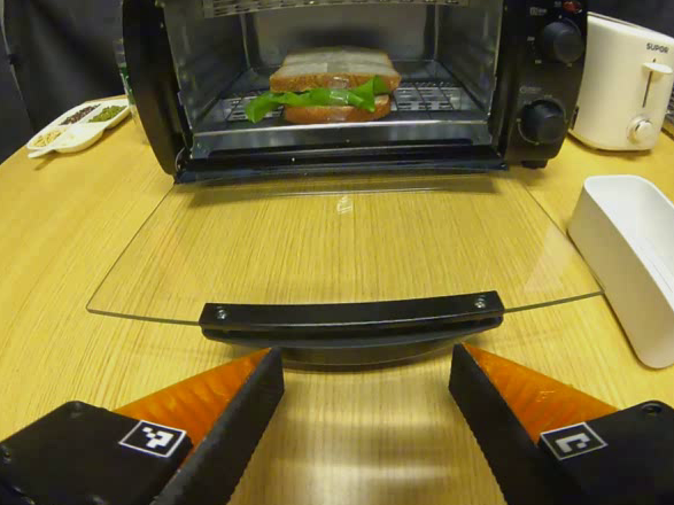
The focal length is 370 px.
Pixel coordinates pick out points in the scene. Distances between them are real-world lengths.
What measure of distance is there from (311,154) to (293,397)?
0.620 feet

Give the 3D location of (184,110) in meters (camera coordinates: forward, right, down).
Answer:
(0.243, -0.120, -0.117)

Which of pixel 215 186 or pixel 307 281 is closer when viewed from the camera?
pixel 307 281

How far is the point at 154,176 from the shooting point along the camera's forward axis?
317mm

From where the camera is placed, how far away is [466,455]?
0.137 metres

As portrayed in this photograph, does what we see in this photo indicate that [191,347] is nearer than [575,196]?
Yes

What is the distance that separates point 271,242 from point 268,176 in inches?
3.11

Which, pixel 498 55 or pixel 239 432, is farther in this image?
pixel 498 55

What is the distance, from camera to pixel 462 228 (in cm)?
24.0

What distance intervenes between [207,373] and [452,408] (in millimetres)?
110

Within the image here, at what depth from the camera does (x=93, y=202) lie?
0.967ft

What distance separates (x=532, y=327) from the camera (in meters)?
0.181

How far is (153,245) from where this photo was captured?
0.252 metres

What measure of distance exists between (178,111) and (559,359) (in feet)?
1.014

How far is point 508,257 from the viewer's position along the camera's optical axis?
21.8 centimetres

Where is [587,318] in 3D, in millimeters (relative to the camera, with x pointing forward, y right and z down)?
(177, 144, 51)

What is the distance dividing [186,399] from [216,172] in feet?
0.673

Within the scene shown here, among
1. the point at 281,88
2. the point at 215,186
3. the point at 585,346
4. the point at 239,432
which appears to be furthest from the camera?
the point at 215,186

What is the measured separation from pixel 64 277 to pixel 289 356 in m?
0.203

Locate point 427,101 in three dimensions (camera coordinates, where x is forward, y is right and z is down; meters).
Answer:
(0.286, 0.078, -0.148)

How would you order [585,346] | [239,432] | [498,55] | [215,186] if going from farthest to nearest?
[215,186] → [498,55] → [585,346] → [239,432]

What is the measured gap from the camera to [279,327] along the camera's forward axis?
157mm

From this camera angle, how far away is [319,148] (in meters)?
0.259
